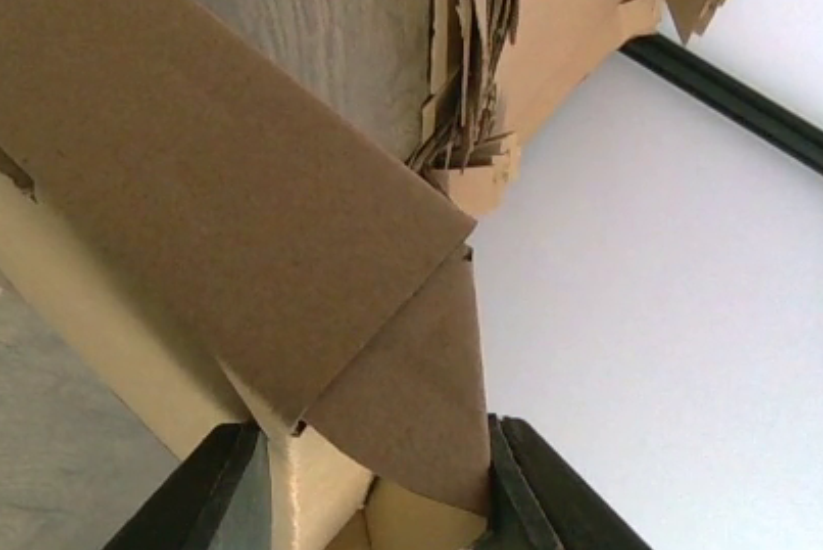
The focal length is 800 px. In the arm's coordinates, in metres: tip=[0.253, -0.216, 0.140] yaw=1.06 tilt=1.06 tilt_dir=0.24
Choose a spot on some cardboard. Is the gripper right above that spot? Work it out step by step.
Cardboard: pixel (237, 258)
Going straight down, the gripper lands at: (370, 464)
Error right in the picture ~ 0.007 m (as if seen from straight overhead; perspective puts the point's pixel left of the landing spot)
Error up in the picture ~ 0.016 m
Picture right, in the arm's axes = (cos(yaw), sin(yaw)) = (cos(1.06), sin(1.06)) = (0.489, 0.872)
Picture up, in the arm's axes = (-sin(yaw), cos(yaw)) = (-0.872, 0.489)
Move = error right * picture right + error up * picture up = 0.007 * (0.489, 0.872) + 0.016 * (-0.872, 0.489) = (-0.011, 0.014) m
Target = tip + move = (0.253, -0.216) + (-0.011, 0.014) = (0.242, -0.202) m
Distance to move = sqrt((-0.011)**2 + 0.014**2) = 0.018 m
Lined up (within 0.02 m)? 0.018 < 0.02, so yes
